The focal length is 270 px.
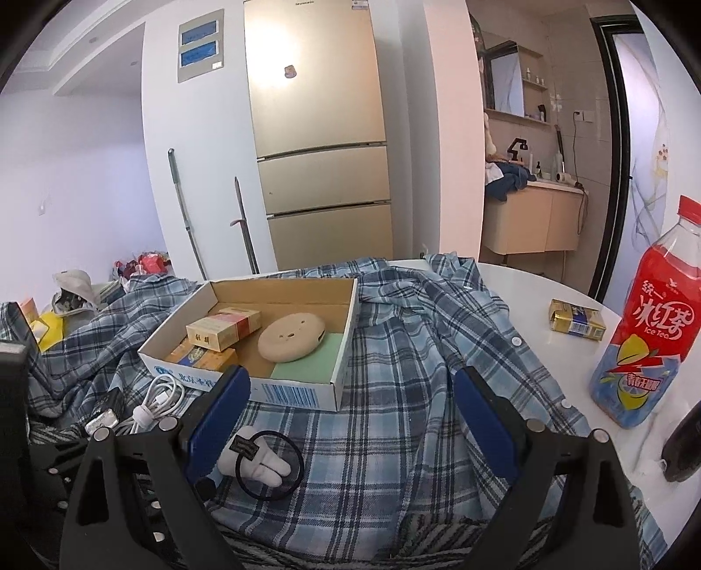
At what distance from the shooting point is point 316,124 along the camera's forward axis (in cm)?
89.7

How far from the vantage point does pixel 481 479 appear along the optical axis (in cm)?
13.8

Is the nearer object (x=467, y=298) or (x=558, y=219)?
(x=467, y=298)

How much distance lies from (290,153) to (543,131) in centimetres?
177.3

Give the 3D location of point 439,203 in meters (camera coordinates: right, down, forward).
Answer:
(0.427, -0.424, 1.184)

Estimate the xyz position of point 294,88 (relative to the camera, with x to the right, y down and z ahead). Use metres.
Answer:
(-0.213, -0.794, 0.813)

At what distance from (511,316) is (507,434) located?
0.316 metres

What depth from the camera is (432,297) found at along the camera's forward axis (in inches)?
12.32

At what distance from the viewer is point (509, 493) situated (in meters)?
0.041

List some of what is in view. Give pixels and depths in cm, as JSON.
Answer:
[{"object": "worktop", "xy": [539, 294], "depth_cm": 36.1}]

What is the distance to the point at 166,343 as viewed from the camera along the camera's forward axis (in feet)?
0.948

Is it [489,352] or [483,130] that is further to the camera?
[483,130]

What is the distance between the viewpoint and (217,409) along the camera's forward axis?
0.257 feet

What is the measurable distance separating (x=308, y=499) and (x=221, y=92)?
182.3 centimetres

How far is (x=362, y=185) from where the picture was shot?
103.1 cm

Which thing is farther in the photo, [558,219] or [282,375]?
[558,219]

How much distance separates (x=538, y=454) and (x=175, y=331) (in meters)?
0.389

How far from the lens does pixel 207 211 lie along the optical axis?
59.22 inches
